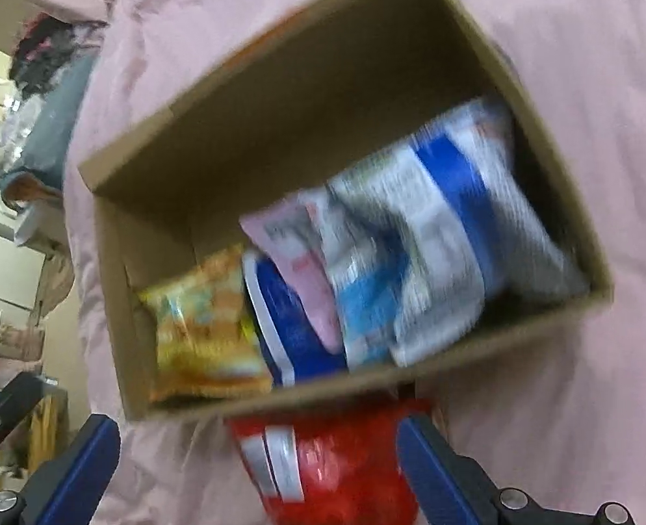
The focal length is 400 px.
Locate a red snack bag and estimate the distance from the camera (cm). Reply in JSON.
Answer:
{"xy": [339, 477], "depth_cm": 15.8}

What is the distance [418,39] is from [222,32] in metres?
0.526

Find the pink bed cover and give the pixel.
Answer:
(631,74)

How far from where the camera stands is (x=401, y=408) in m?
0.180

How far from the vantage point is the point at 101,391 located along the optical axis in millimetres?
396

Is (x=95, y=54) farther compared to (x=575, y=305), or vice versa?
(x=95, y=54)

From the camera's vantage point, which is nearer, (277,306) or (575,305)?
(575,305)

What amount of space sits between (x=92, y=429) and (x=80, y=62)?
0.872 meters

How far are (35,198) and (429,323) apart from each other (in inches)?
23.52

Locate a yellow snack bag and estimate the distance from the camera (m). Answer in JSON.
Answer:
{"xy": [203, 327], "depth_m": 0.229}

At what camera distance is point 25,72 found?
28.18 inches

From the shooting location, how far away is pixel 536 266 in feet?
0.459

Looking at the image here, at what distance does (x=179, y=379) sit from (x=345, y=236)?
0.133 m

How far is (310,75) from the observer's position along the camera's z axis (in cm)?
23.0

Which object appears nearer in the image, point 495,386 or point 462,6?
point 462,6

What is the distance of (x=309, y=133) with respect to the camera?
0.289 m

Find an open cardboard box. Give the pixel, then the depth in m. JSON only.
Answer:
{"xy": [118, 269], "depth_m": 0.262}

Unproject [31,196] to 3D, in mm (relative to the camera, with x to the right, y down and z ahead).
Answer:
(-432, -115, 485)

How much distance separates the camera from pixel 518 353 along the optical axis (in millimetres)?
195

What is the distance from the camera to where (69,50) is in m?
0.715

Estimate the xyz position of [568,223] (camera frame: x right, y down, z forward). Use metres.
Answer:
(0.102, -0.019, 0.143)
